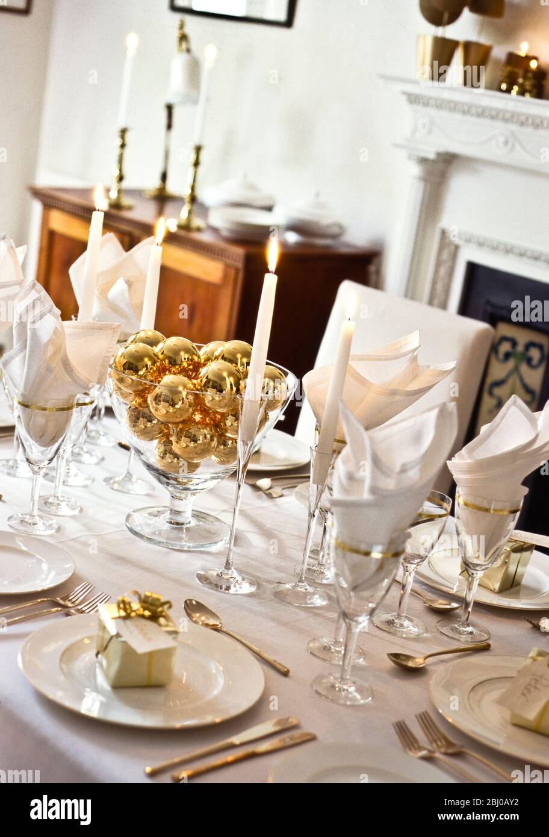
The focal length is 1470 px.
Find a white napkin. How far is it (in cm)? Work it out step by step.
Position in the image: (378, 383)
Edges: (310, 403), (454, 363)
Size in pixels = √((454 - 310)² + (403 - 363)²) = 149 px
True size ≈ 19.9 cm
Distance = focal length · true size / size in pixels = 1470 · 19.9 / 149 = 196.3 cm
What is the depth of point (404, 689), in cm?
166.1
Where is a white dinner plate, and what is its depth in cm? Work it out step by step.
Position in the image: (168, 706)
Edges: (19, 665), (262, 690)
Size in pixels = √((262 - 19)² + (690 - 665)²) = 244 px
True size ≈ 25.8 cm
Distance = focal length · true size / size in pixels = 1470 · 25.8 / 244 = 155.4 cm
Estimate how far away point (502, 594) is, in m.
1.949
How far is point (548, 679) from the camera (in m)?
1.597
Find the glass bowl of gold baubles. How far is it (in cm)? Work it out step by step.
Position in the image: (186, 425)
Edges: (177, 547), (193, 343)
Size in pixels = √((193 - 177)² + (547 - 343)²) = 205 px
True size ≈ 26.6 cm
Distance = focal length · true size / size in pixels = 1470 · 26.6 / 205 = 190.7 cm
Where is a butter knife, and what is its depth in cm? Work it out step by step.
Position in the image: (229, 743)
Edges: (145, 772), (297, 718)
Size in pixels = √((297 - 145)² + (772 - 718)²) = 161 px
True size ≈ 16.5 cm
Distance = focal length · true size / size in pixels = 1470 · 16.5 / 161 = 150.7 cm
